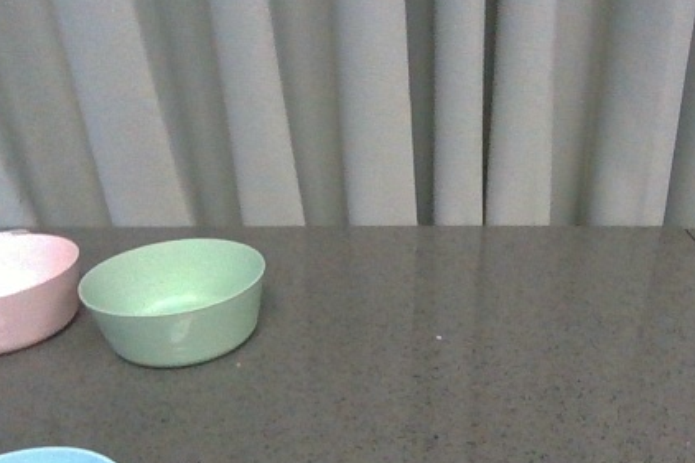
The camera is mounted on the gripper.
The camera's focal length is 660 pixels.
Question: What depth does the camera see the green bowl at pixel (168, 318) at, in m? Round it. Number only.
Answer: 0.38

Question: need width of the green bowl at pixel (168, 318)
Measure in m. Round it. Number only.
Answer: 0.11

